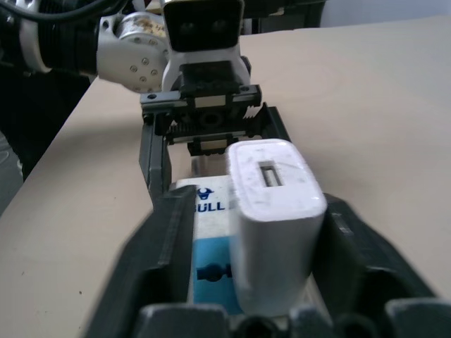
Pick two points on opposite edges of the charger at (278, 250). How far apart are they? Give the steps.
Real size: about 6.0 cm
Endpoints: (275, 138), (281, 314)
Size in pixels = sqrt((281 - 275)^2 + (314 - 138)^2) = 176 px
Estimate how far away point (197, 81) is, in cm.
16.7
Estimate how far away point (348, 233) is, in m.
0.070
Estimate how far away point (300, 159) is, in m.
0.088
